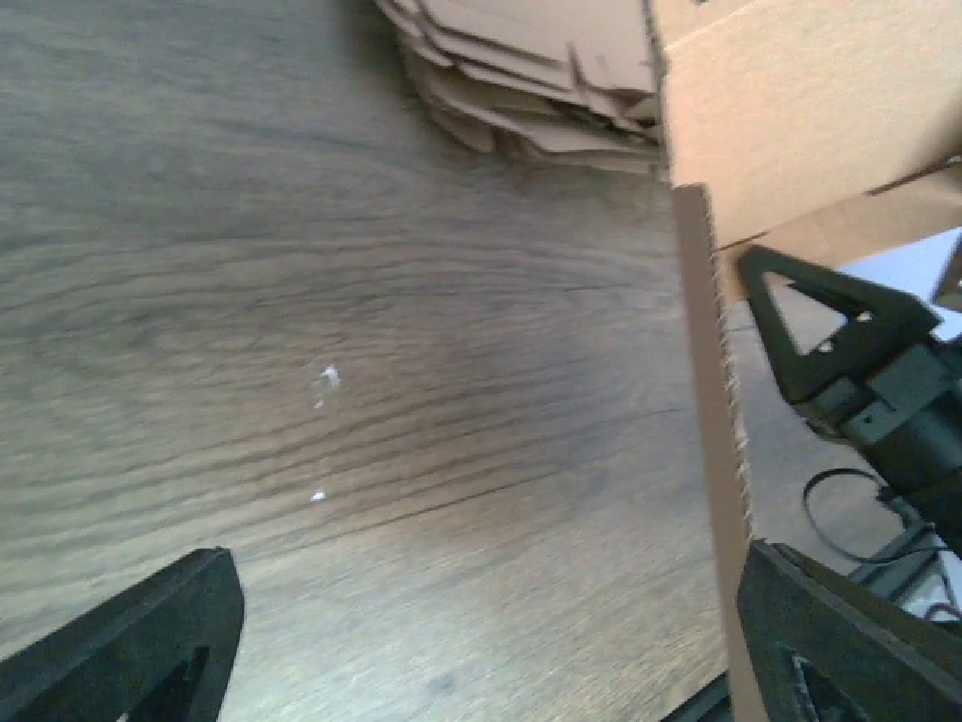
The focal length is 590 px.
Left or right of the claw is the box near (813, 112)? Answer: Right.
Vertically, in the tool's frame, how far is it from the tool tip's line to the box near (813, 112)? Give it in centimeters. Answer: 6.7 centimetres up.
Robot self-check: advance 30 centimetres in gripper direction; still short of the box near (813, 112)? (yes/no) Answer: No.
